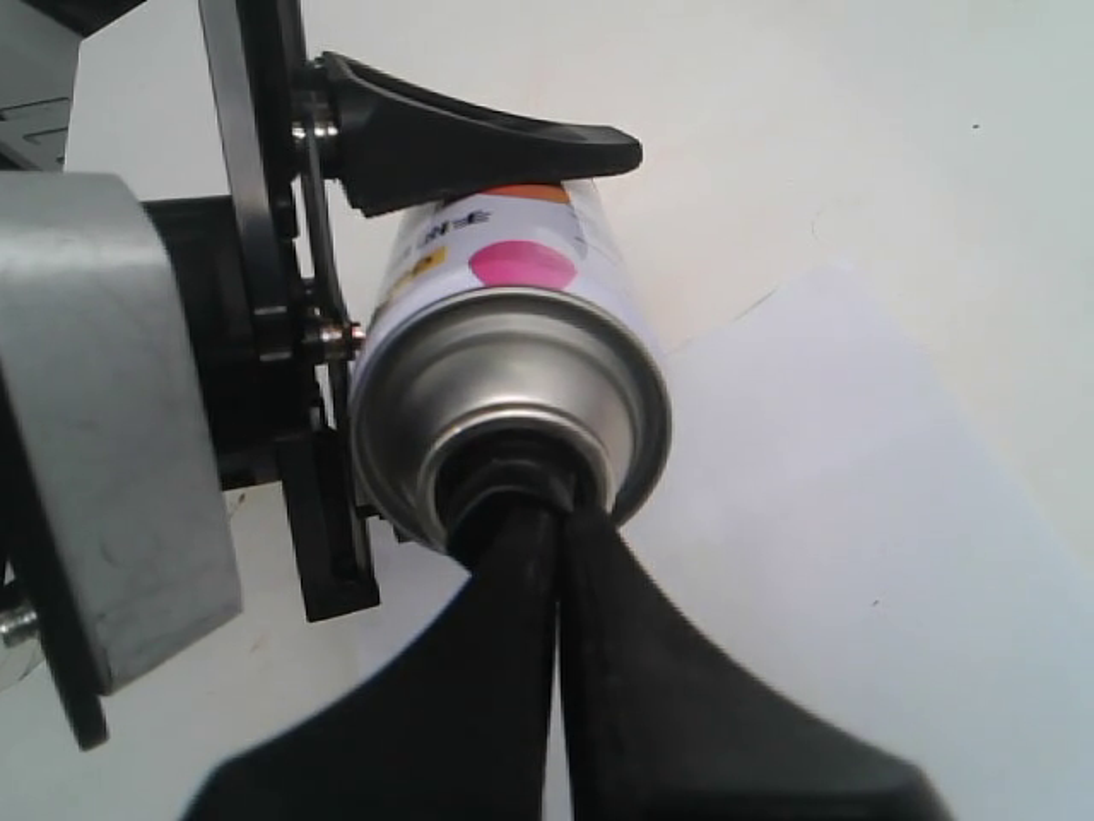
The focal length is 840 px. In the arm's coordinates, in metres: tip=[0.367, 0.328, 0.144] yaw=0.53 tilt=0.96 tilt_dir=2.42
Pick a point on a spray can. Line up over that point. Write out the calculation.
Spray can: pixel (511, 336)
Spot straight below the gripper: (762, 753)
Error right in the picture ~ -0.005 m
Error up in the picture ~ 0.045 m
Picture right, in the arm's axes = (cos(yaw), sin(yaw)) = (cos(0.53), sin(0.53)) = (0.863, 0.506)
Picture up, in the arm's axes = (-sin(yaw), cos(yaw)) = (-0.506, 0.863)
Move = error right * picture right + error up * picture up = -0.005 * (0.863, 0.506) + 0.045 * (-0.506, 0.863) = (-0.027, 0.036) m
New position = tip + move = (0.367, 0.328) + (-0.027, 0.036) = (0.340, 0.364) m
Length of the move = sqrt((-0.027)**2 + 0.036**2) = 0.045 m
Lined up already (within 0.02 m)? 0.045 >= 0.02, so no
